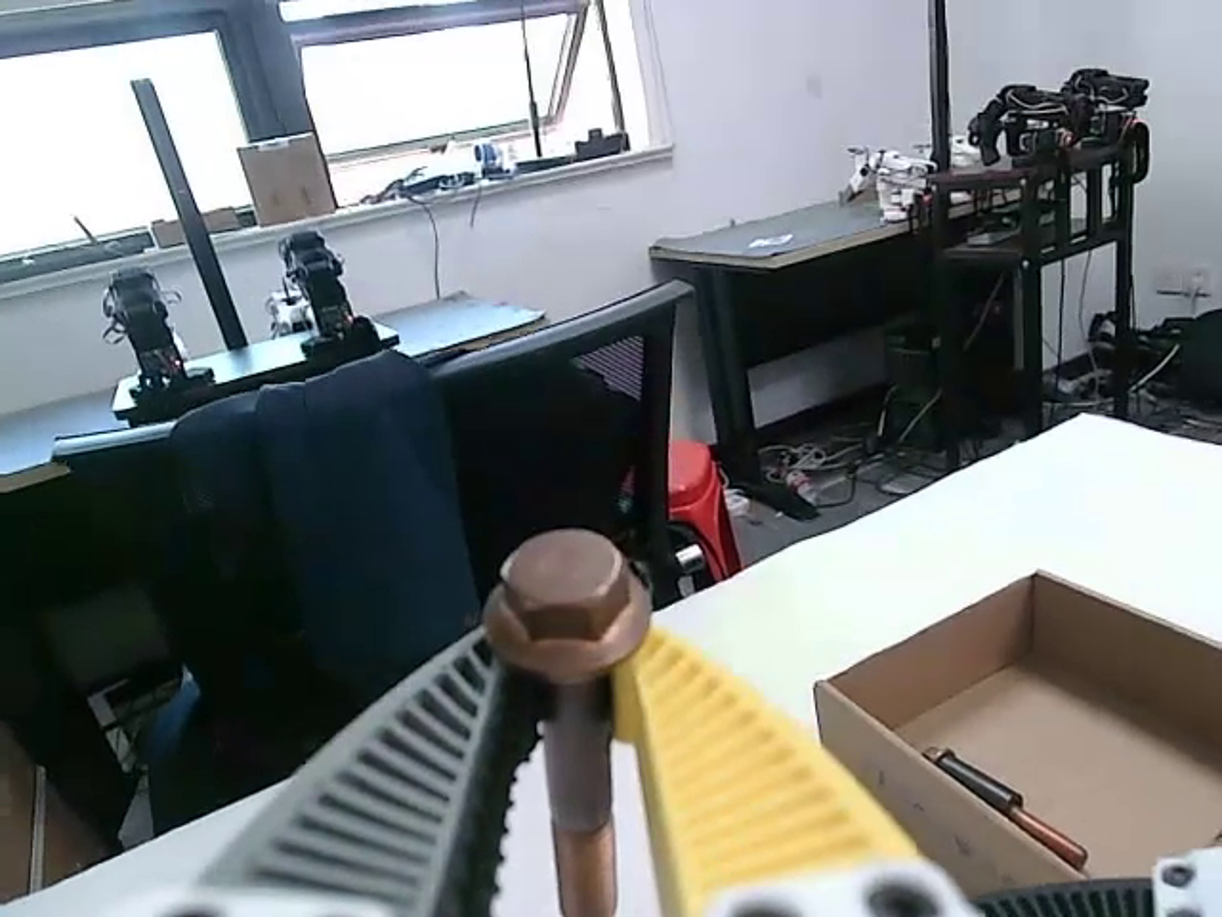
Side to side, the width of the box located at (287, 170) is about 19.0 centimetres.
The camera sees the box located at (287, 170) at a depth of 210.9 centimetres.
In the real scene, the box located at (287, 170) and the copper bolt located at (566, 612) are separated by 227.2 centimetres, point to point.
